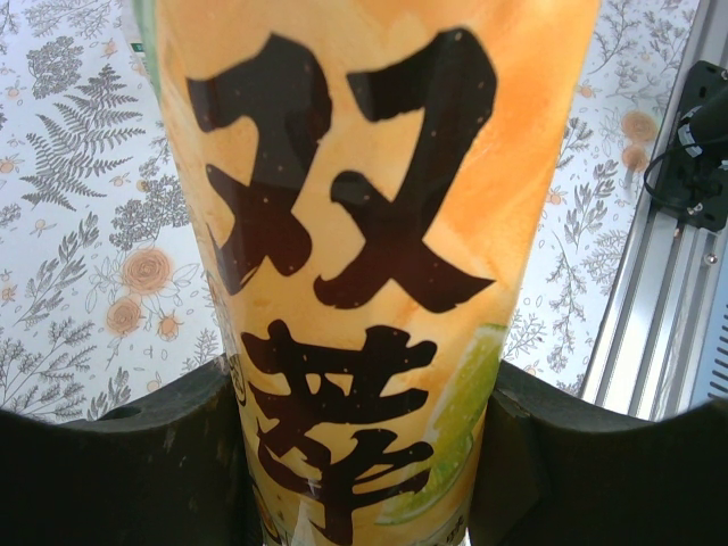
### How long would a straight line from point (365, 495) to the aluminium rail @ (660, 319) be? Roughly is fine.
Approx. 17 in

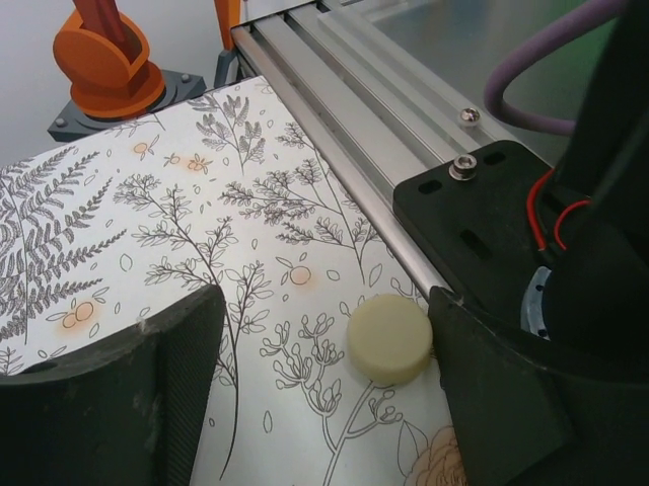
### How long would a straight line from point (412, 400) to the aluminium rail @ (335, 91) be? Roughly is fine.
Approx. 7 in

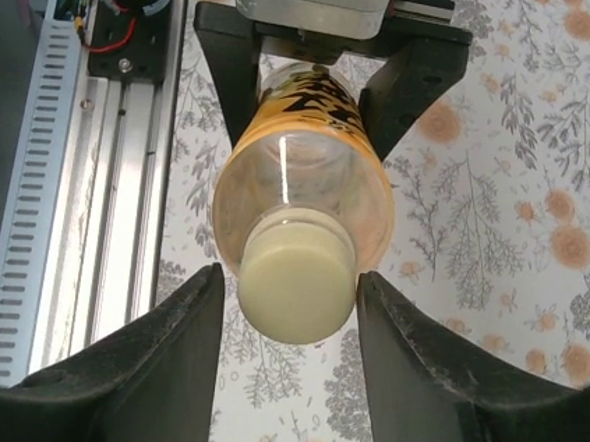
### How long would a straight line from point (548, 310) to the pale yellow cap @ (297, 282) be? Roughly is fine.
Approx. 17 in

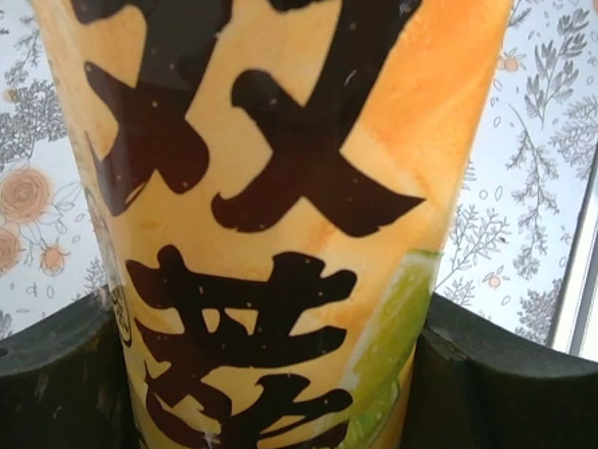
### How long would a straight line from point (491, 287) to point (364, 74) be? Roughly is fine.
Approx. 14 in

